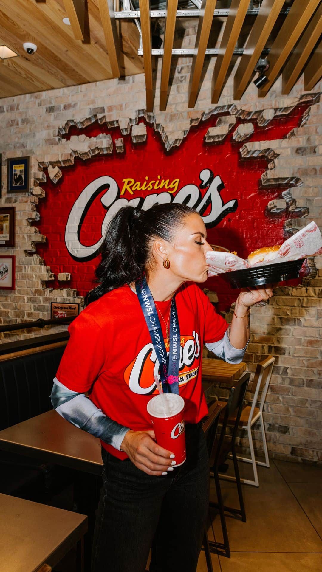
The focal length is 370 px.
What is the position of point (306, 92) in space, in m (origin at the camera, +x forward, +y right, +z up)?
(3.16, 1.25, 1.66)

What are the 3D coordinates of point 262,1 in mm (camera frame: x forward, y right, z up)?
(2594, 716, 2008)

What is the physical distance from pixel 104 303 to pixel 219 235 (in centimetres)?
249

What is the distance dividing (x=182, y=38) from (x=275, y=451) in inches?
152

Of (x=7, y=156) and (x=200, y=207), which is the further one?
(x=7, y=156)

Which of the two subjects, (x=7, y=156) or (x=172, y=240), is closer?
(x=172, y=240)

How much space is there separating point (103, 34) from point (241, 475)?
379 centimetres

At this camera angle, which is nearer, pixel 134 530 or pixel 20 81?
pixel 134 530

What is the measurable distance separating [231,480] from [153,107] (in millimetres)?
3425

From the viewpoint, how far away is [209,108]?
3451 millimetres

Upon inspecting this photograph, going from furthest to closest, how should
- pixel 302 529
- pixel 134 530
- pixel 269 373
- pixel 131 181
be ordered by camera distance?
pixel 131 181 → pixel 269 373 → pixel 302 529 → pixel 134 530

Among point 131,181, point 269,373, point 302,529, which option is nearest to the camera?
point 302,529

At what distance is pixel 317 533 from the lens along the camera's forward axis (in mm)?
2312

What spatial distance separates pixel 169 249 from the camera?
1218mm

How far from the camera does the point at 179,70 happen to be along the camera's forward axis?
138 inches

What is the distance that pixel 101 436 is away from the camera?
1058 millimetres

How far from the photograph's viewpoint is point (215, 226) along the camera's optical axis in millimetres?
3480

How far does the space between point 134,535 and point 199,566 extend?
1.27 metres

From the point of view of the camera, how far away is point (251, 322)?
129 inches

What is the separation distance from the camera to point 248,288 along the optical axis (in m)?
1.31

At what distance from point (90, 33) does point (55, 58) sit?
0.55 m

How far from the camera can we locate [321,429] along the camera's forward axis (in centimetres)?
317

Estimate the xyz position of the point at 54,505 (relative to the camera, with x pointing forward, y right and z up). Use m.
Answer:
(2.22, -0.64, -1.33)
